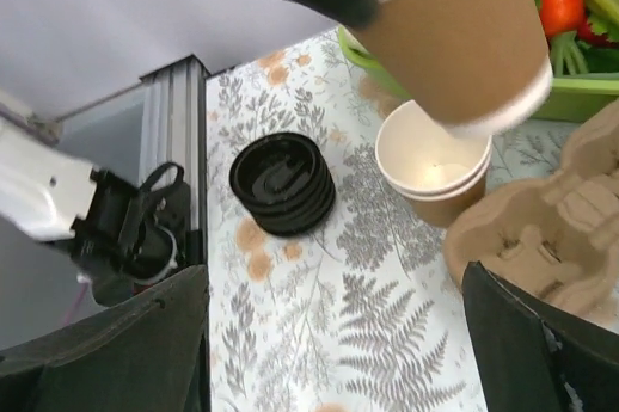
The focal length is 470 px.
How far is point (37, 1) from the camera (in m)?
0.570
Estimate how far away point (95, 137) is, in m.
0.683
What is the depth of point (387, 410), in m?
0.385
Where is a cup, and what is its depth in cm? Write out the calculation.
Position in the image: (454, 32)
Endpoints: (368, 50), (533, 2)
Size in pixels = sqrt((533 - 368)^2 + (50 - 2)^2) = 172 px
Actual size ≈ 7.1 cm
Distance = focal length * actual size / size in pixels = 470 * 7.1 / 172 = 19.4 cm
